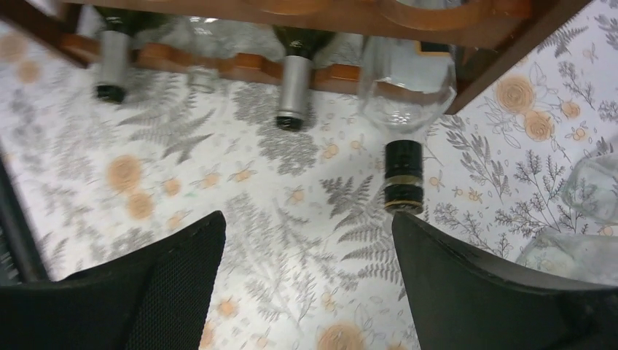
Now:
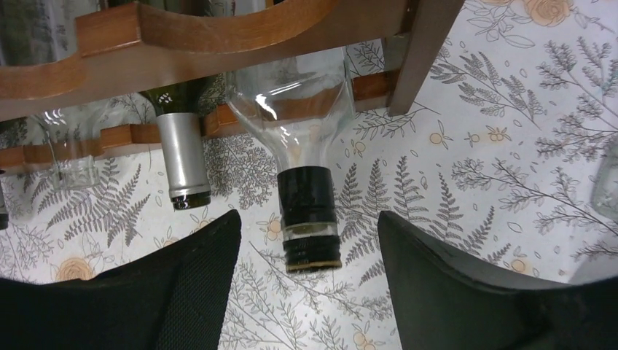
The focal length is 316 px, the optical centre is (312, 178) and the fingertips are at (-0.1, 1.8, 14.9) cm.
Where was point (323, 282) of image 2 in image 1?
[316, 248]
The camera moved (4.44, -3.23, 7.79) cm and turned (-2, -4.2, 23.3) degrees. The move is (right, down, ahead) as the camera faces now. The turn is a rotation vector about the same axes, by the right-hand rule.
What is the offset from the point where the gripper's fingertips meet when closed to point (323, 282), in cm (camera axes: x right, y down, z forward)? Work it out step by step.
In image 1: (316, 248)
Lens distortion: small
Without the rotation = (316, 248) rotated by (2, 4.2, -23.3) degrees = (364, 225)
Shift in y = 225 − 282 = -57 px
Pixels from centre = 225 − 178 = 47 px
Depth = (focal length × move down − pixels from centre × move ahead) / shift = (316 × (-3.23) − 47 × 7.79) / (-57) = (-1020.68 − 366.13) / (-57) = -1386.81 / (-57) = 24.3 cm
Right of the camera = (x − centre x) × depth / focal length = (323 − 312) × 24.3 / 316 = 0.8 cm
Down from the camera = (y − centre y) × depth / focal length = (282 − 178) × 24.3 / 316 = 8.0 cm
Offset = (right, down, depth) − fingertips = (0.8, 8.0, 24.3) − (-0.1, 1.8, 14.9) = (0.9, 6.2, 9.4) cm
Between the fingers? no
